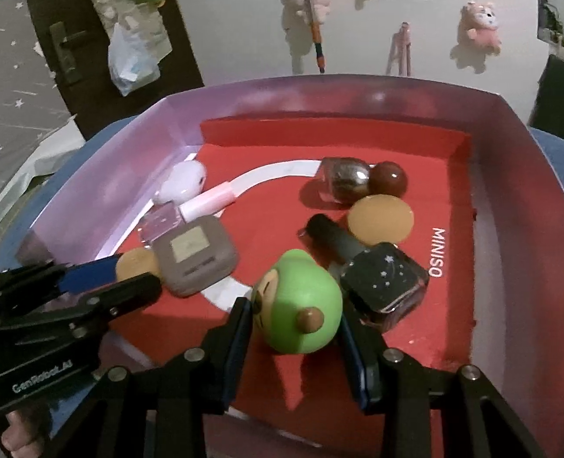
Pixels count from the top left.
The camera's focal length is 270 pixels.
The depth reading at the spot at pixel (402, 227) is 12 centimeters.
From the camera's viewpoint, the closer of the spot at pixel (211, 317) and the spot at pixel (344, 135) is the spot at pixel (211, 317).
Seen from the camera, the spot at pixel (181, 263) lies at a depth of 14 centimeters.
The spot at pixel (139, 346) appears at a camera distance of 13 centimeters.
